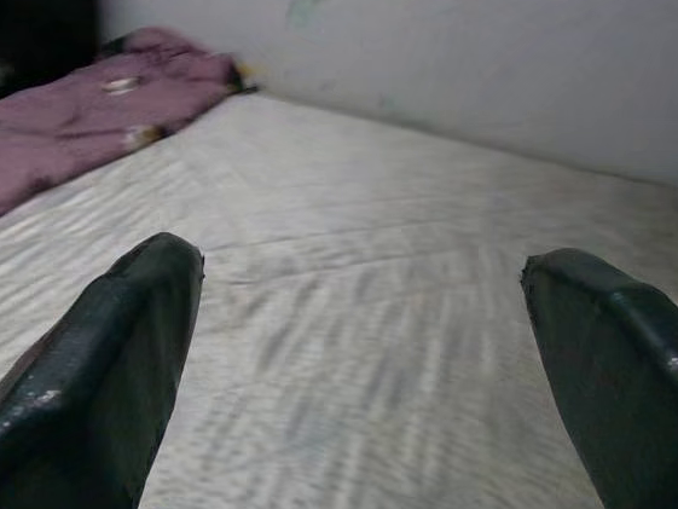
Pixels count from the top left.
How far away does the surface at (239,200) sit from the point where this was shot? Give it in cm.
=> 94.3 cm
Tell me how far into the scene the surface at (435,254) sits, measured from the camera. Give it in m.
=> 0.880 m
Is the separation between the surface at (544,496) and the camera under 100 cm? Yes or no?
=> yes
